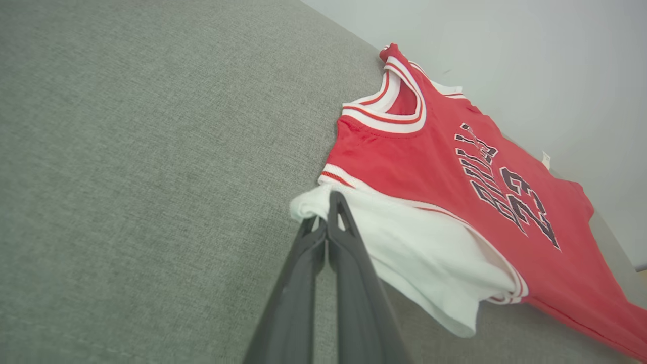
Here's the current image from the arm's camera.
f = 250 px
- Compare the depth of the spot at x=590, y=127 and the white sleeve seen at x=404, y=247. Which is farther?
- That's the spot at x=590, y=127.
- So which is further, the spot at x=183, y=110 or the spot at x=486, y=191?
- The spot at x=486, y=191 lies farther out.
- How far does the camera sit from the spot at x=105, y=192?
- Roughly 12.4 cm from the viewpoint.
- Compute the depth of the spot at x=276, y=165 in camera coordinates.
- Maybe 17.3 cm.
